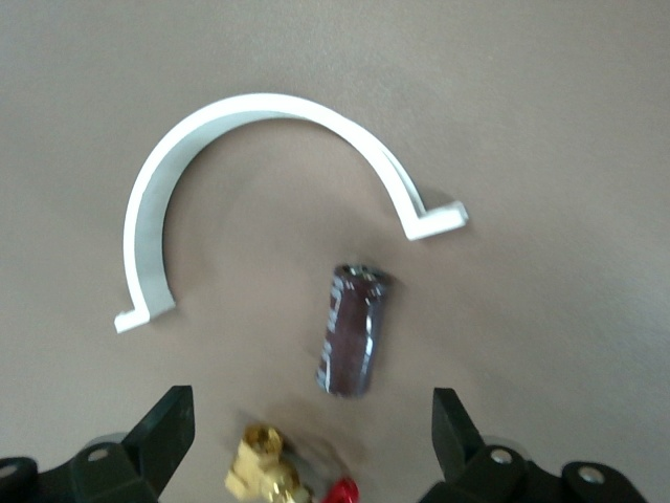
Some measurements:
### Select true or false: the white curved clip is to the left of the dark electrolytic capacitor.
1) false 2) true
2) true

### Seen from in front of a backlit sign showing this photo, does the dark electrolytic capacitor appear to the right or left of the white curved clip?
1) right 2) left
1) right

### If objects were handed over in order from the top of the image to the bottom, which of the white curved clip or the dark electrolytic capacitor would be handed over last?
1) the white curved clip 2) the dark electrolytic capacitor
2) the dark electrolytic capacitor

